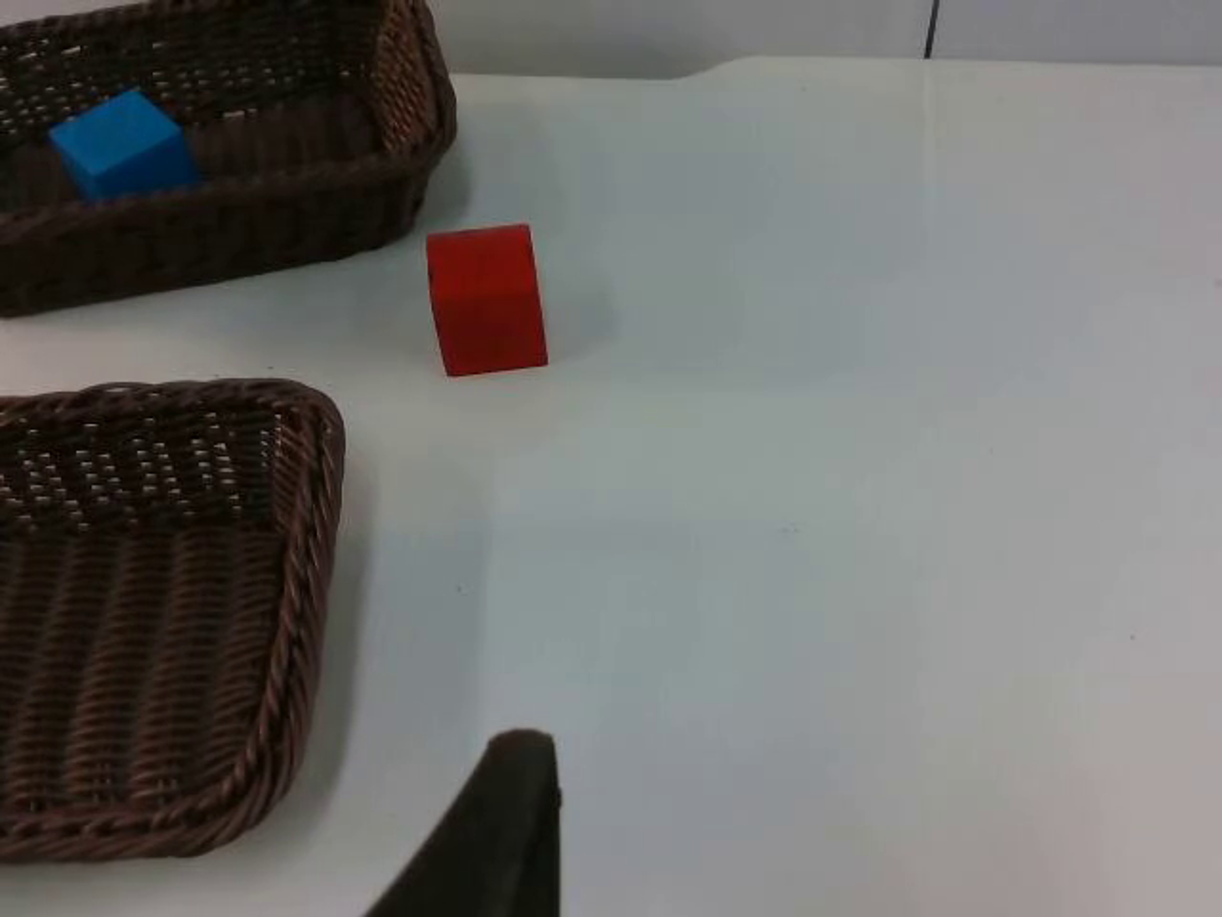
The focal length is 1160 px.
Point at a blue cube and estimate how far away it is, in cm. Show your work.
Location: (121, 144)
Edges: (73, 179), (180, 128)
Size in pixels = √((180 − 73)² + (179 − 128)²) = 119 px
Actual size ≈ 5.8 cm
Depth = focal length × actual size ÷ size in pixels = 1160 × 5.8 ÷ 119 = 56.5 cm
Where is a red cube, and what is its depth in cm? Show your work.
Location: (484, 300)
Edges: (476, 230), (494, 372)
Size in pixels = √((494 − 476)² + (372 − 230)²) = 143 px
Actual size ≈ 6.7 cm
Depth = focal length × actual size ÷ size in pixels = 1160 × 6.7 ÷ 143 = 54.3 cm
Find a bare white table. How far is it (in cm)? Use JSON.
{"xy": [858, 478], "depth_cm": 50.4}
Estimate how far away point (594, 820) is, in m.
0.409
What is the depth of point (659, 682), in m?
0.444
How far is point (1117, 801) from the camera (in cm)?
40.4
